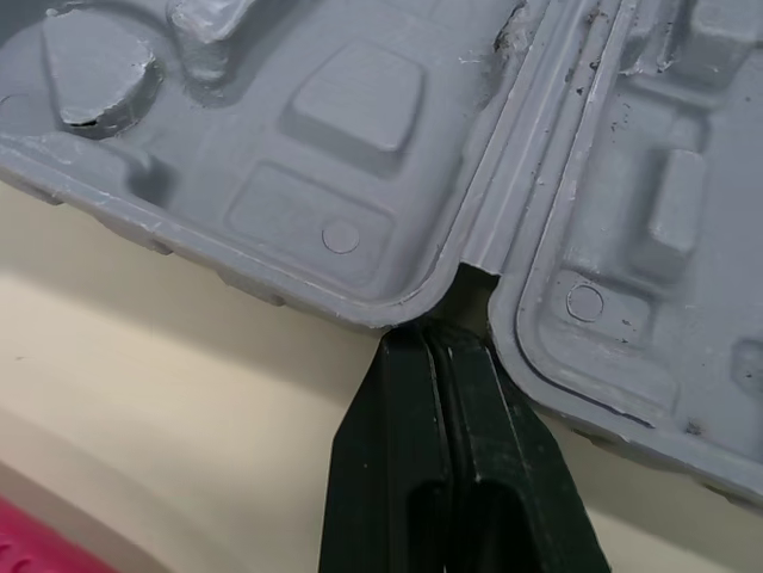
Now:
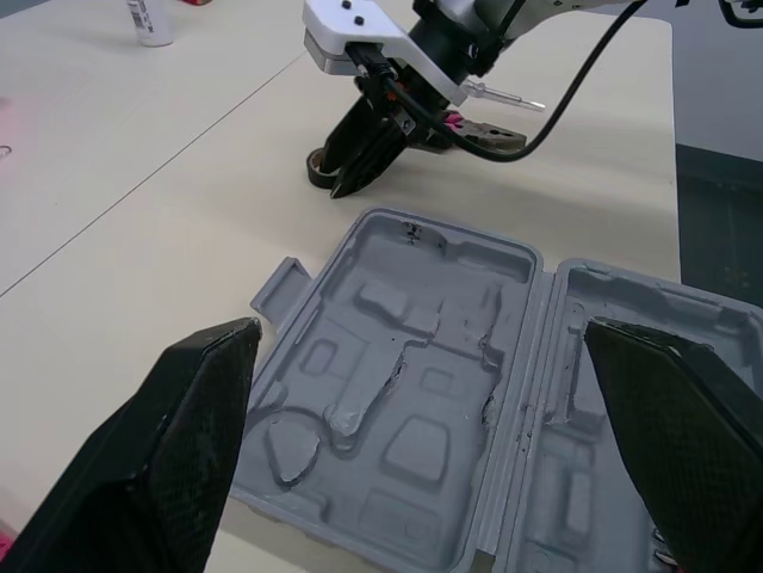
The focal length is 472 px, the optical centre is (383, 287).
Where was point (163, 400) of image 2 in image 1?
on the gripper
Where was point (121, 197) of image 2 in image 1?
out of view
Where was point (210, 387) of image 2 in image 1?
on the gripper
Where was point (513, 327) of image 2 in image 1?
out of view
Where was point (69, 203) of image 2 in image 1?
out of view
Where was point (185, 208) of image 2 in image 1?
out of view
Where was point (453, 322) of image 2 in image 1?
out of view
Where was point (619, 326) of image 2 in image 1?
on the gripper
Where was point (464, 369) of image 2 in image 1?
out of view
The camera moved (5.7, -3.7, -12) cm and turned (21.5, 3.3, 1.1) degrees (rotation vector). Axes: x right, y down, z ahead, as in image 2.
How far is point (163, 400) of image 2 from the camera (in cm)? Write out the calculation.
Same point in image 1: it moves with the camera, so can't triangulate
Estimated depth ≈ 6.4 cm
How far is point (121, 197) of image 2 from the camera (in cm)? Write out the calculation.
Same point in image 1: out of view, so can't triangulate
Estimated depth ≈ 34.6 cm
